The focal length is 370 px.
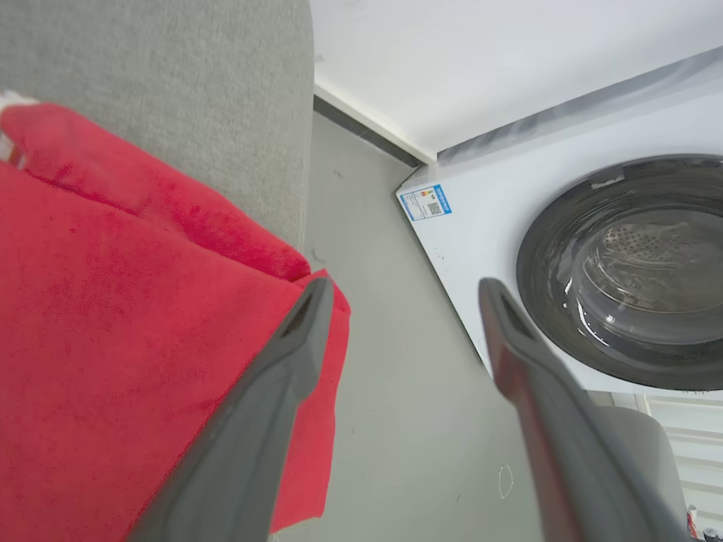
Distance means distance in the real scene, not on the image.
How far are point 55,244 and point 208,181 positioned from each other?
2.96 inches

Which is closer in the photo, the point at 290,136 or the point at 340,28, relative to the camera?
the point at 290,136

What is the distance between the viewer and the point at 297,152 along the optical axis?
0.239 meters

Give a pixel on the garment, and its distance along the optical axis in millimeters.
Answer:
(68, 323), 135 millimeters

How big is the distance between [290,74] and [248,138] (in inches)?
2.58

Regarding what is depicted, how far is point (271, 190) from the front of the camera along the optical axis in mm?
219

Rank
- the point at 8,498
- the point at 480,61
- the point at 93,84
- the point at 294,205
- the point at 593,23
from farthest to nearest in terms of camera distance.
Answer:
the point at 480,61, the point at 593,23, the point at 294,205, the point at 93,84, the point at 8,498

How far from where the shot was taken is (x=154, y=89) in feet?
0.584

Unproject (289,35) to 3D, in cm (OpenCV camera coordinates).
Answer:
(-4.8, -16.0, 25.0)

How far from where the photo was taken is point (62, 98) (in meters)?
0.152

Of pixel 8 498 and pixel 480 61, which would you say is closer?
pixel 8 498

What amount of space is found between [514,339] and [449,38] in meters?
0.550

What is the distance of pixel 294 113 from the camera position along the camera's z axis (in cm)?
24.2

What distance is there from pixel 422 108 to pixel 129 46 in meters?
0.535

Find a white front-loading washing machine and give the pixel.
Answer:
(671, 264)

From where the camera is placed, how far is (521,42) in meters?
0.500

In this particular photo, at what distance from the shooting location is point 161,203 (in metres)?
0.156

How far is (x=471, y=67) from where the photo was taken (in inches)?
21.47

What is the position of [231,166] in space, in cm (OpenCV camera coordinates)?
(-6.8, -5.5, 20.2)
